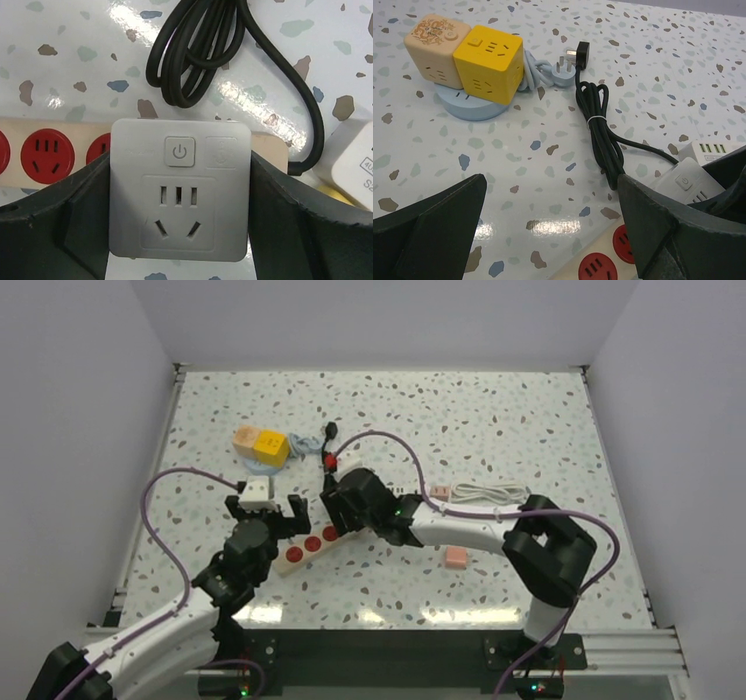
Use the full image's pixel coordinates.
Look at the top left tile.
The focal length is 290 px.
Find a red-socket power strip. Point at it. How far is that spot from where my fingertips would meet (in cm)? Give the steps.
Where the fingertips would meet: pixel (179, 156), depth ≈ 14.9 cm
Red-socket power strip: pixel (16, 152), depth ≈ 19.0 cm
Forward = object depth - fingertip depth = 19.0 - 14.9 = 4.1 cm
Right of the fingertips ≈ -10.9 cm
Down from the fingertips ≈ 0.3 cm
Distance = √(forward² + right² + down²) = √(4.1² + (-10.9)² + 0.3²) = 11.6 cm
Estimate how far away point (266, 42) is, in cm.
18.9
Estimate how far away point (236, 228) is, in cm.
11.6
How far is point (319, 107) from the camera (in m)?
0.206
